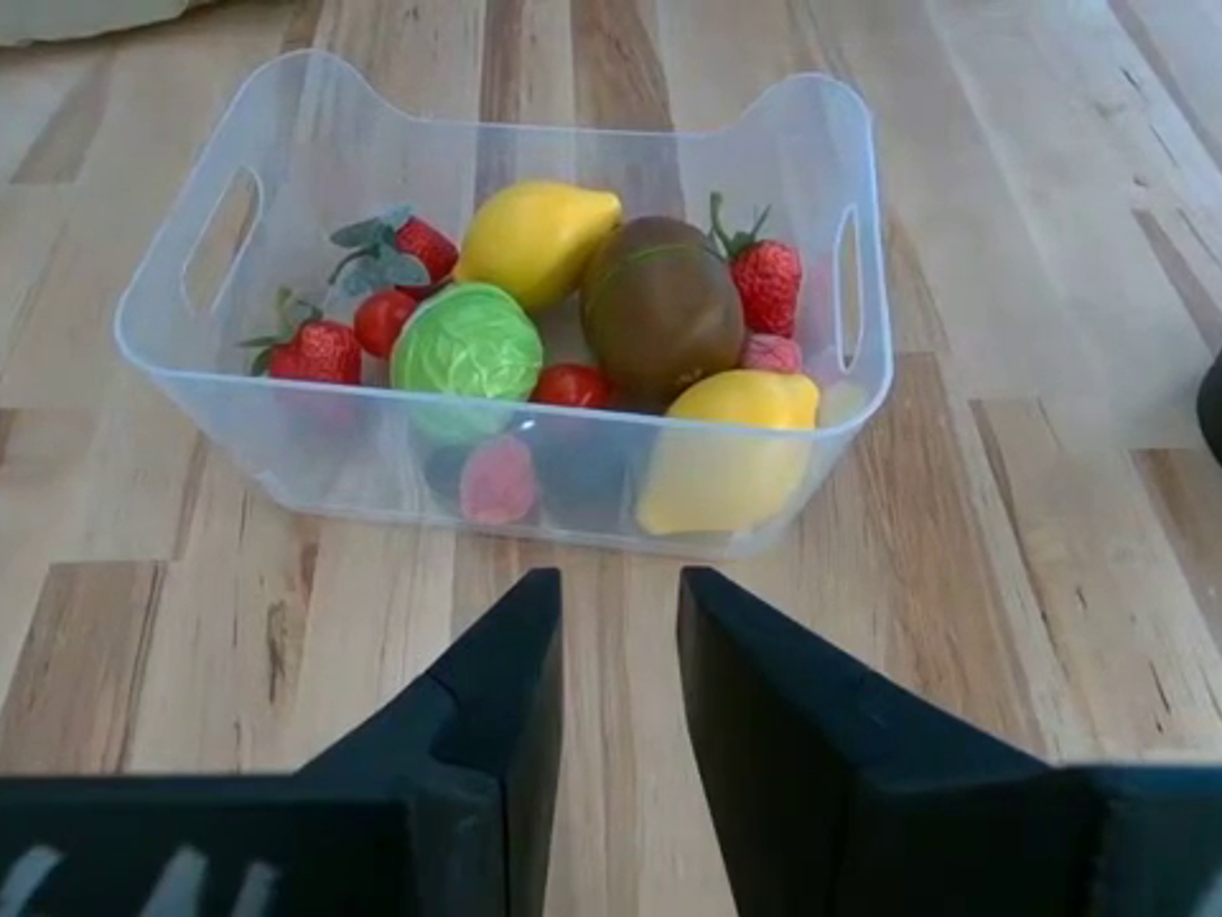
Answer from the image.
To grasp the toy produce near (665, 327), the gripper must open about 49 mm.
The camera depth at the tupperware near (337, 156) is 318 mm.
Measured from the camera, the toy produce near (665, 327) is 258 mm away.
